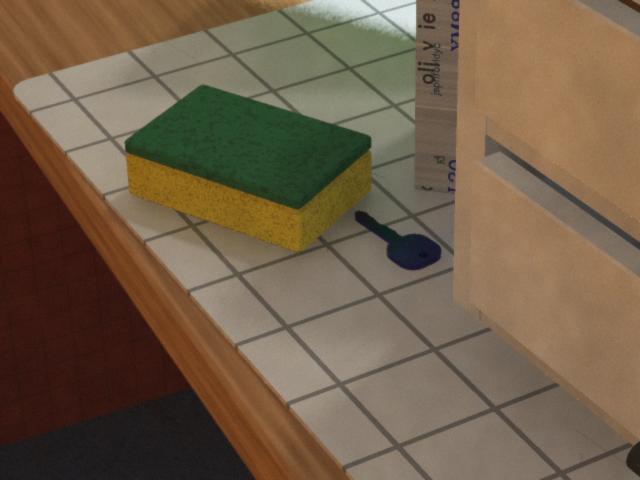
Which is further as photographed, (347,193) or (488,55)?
(347,193)

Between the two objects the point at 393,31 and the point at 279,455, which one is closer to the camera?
the point at 279,455

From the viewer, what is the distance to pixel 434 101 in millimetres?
774

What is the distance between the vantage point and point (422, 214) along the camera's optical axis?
78.5 cm

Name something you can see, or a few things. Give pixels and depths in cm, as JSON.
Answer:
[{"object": "key", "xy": [403, 246], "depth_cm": 76.1}]

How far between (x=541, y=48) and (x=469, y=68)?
64 mm

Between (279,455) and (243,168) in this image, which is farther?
(243,168)

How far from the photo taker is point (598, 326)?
0.64m

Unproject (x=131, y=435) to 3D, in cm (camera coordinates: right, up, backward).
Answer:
(-19.6, -20.3, -198.7)

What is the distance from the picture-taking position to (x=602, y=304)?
24.74 inches

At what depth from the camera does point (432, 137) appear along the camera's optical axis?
784mm

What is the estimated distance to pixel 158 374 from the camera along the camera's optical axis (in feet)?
6.63

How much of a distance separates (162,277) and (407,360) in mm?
111

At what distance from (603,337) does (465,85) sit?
10.6 centimetres

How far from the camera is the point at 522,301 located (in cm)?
67.0

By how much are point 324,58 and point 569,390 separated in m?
0.27

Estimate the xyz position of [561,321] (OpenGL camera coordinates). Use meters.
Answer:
(0.082, -0.028, -0.653)

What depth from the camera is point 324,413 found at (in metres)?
0.68
